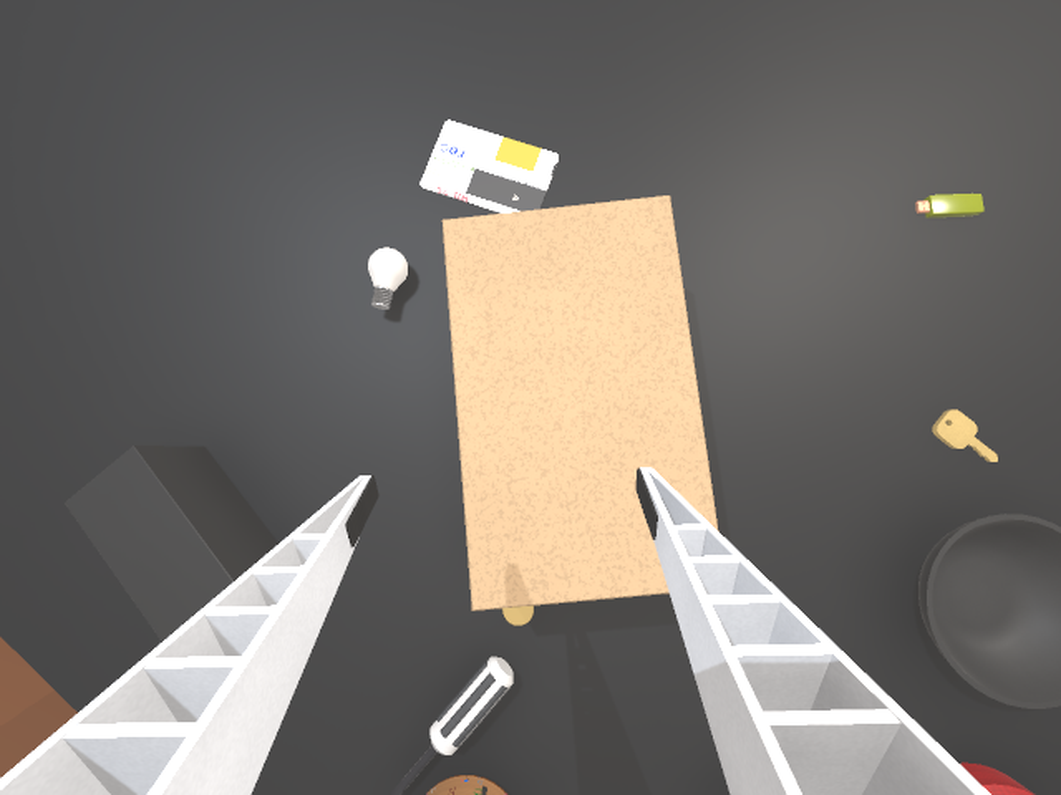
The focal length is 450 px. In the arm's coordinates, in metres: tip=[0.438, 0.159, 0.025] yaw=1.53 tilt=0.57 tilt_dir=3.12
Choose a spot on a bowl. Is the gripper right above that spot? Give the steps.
Bowl: pixel (998, 607)
Where the gripper would land: (521, 469)
Error right in the picture ~ 0.277 m
Error up in the picture ~ -0.091 m
Picture right, in the arm's axes = (cos(yaw), sin(yaw)) = (cos(1.53), sin(1.53)) = (0.041, 0.999)
Picture up, in the arm's axes = (-sin(yaw), cos(yaw)) = (-0.999, 0.041)
Move = error right * picture right + error up * picture up = 0.277 * (0.041, 0.999) + (-0.091) * (-0.999, 0.041) = (0.102, 0.273) m
Goal = tip + move = (0.438, 0.159) + (0.102, 0.273) = (0.540, 0.432) m
Length of the move = sqrt(0.102**2 + 0.273**2) = 0.291 m
Lined up (within 0.02 m)? 0.291 >= 0.02, so no
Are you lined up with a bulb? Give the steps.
Bulb: pixel (387, 275)
Where the gripper would land: (521, 469)
Error right in the picture ~ -0.086 m
Error up in the picture ~ 0.123 m
Picture right, in the arm's axes = (cos(yaw), sin(yaw)) = (cos(1.53), sin(1.53)) = (0.041, 0.999)
Picture up, in the arm's axes = (-sin(yaw), cos(yaw)) = (-0.999, 0.041)
Move = error right * picture right + error up * picture up = -0.086 * (0.041, 0.999) + 0.123 * (-0.999, 0.041) = (-0.126, -0.081) m
Goal = tip + move = (0.438, 0.159) + (-0.126, -0.081) = (0.312, 0.078) m
Length of the move = sqrt((-0.126)**2 + (-0.081)**2) = 0.150 m
Lined up (within 0.02 m)? 0.150 >= 0.02, so no
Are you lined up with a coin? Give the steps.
Coin: pixel (518, 615)
Where the gripper would land: (521, 469)
Error right in the picture ~ -0.008 m
Error up in the picture ~ -0.091 m
Picture right, in the arm's axes = (cos(yaw), sin(yaw)) = (cos(1.53), sin(1.53)) = (0.041, 0.999)
Picture up, in the arm's axes = (-sin(yaw), cos(yaw)) = (-0.999, 0.041)
Move = error right * picture right + error up * picture up = -0.008 * (0.041, 0.999) + (-0.091) * (-0.999, 0.041) = (0.091, -0.012) m
Goal = tip + move = (0.438, 0.159) + (0.091, -0.012) = (0.529, 0.147) m
Length of the move = sqrt(0.091**2 + (-0.012)**2) = 0.092 m
Lined up (within 0.02 m)? 0.092 >= 0.02, so no
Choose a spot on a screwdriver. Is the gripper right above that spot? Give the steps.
Screwdriver: pixel (465, 714)
Where the gripper would land: (521, 469)
Error right in the picture ~ -0.038 m
Error up in the picture ~ -0.138 m
Picture right, in the arm's axes = (cos(yaw), sin(yaw)) = (cos(1.53), sin(1.53)) = (0.041, 0.999)
Picture up, in the arm's axes = (-sin(yaw), cos(yaw)) = (-0.999, 0.041)
Move = error right * picture right + error up * picture up = -0.038 * (0.041, 0.999) + (-0.138) * (-0.999, 0.041) = (0.136, -0.044) m
Goal = tip + move = (0.438, 0.159) + (0.136, -0.044) = (0.574, 0.115) m
Length of the move = sqrt(0.136**2 + (-0.044)**2) = 0.143 m
Lined up (within 0.02 m)? 0.143 >= 0.02, so no
